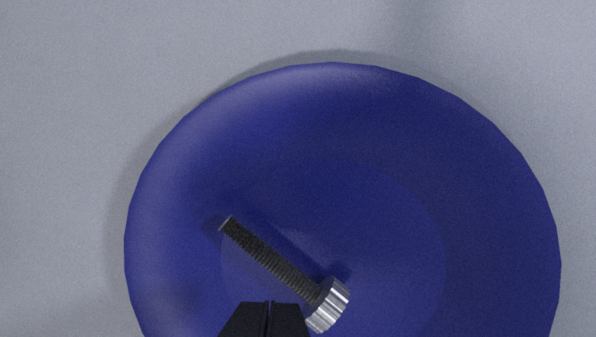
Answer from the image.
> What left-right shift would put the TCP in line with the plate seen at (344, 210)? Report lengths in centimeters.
2.3 to the right
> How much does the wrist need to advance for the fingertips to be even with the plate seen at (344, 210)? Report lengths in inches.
1.7
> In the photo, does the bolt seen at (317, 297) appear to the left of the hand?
no
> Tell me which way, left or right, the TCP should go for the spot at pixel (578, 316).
right
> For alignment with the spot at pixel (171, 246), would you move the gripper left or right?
left
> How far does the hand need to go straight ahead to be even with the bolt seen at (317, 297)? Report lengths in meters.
0.026
